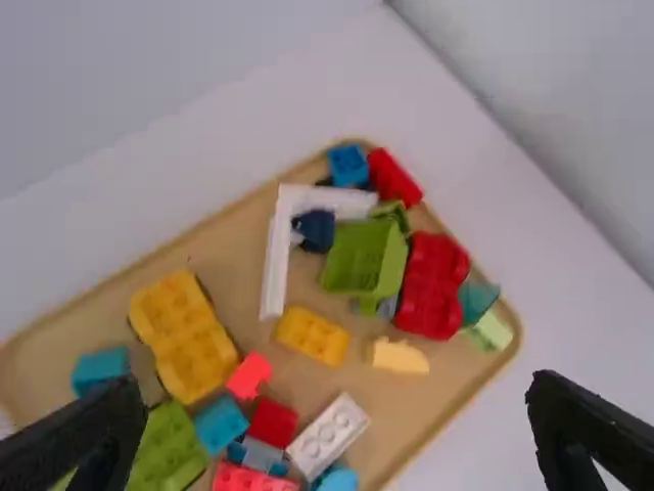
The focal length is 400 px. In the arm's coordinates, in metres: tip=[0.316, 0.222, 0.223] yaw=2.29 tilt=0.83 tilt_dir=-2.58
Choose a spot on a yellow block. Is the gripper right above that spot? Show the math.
Yellow block: at (308, 332)
Where the gripper would land: (282, 398)
Error right in the image: about 0.017 m
Error up in the image: about 0.051 m
Image right, in the arm's axes = (cos(yaw), sin(yaw)) = (cos(2.29), sin(2.29)) = (-0.659, 0.752)
Image up, in the arm's axes = (-sin(yaw), cos(yaw)) = (-0.752, -0.659)
Move = error right * image right + error up * image up = 0.017 * (-0.659, 0.752) + 0.051 * (-0.752, -0.659) = (-0.050, -0.021) m
Target = tip + move = (0.316, 0.222) + (-0.050, -0.021) = (0.266, 0.201) m
Distance to move = sqrt((-0.050)^2 + (-0.021)^2) = 0.054 m
Lined up (within 0.02 m)? 0.054 >= 0.02, so no
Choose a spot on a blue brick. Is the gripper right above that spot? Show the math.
Blue brick: at (348, 163)
Where the gripper would land: (282, 398)
Error right in the image: about 0.051 m
Error up in the image: about 0.210 m
Image right, in the arm's axes = (cos(yaw), sin(yaw)) = (cos(2.29), sin(2.29)) = (-0.659, 0.752)
Image up, in the arm's axes = (-sin(yaw), cos(yaw)) = (-0.752, -0.659)
Move = error right * image right + error up * image up = 0.051 * (-0.659, 0.752) + 0.210 * (-0.752, -0.659) = (-0.192, -0.100) m
Target = tip + move = (0.316, 0.222) + (-0.192, -0.100) = (0.124, 0.122) m
Distance to move = sqrt((-0.192)^2 + (-0.100)^2) = 0.216 m
Lined up (within 0.02 m)? 0.216 >= 0.02, so no
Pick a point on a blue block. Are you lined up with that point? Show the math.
Blue block: at (103, 365)
Where the gripper would land: (282, 398)
Error right in the image: about -0.135 m
Error up in the image: about 0.022 m
Image right, in the arm's axes = (cos(yaw), sin(yaw)) = (cos(2.29), sin(2.29)) = (-0.659, 0.752)
Image up, in the arm's axes = (-sin(yaw), cos(yaw)) = (-0.752, -0.659)
Move = error right * image right + error up * image up = -0.135 * (-0.659, 0.752) + 0.022 * (-0.752, -0.659) = (0.072, -0.116) m
Target = tip + move = (0.316, 0.222) + (0.072, -0.116) = (0.388, 0.106) m
Distance to move = sqrt(0.072^2 + (-0.116)^2) = 0.137 m
Lined up (within 0.02 m)? 0.137 >= 0.02, so no
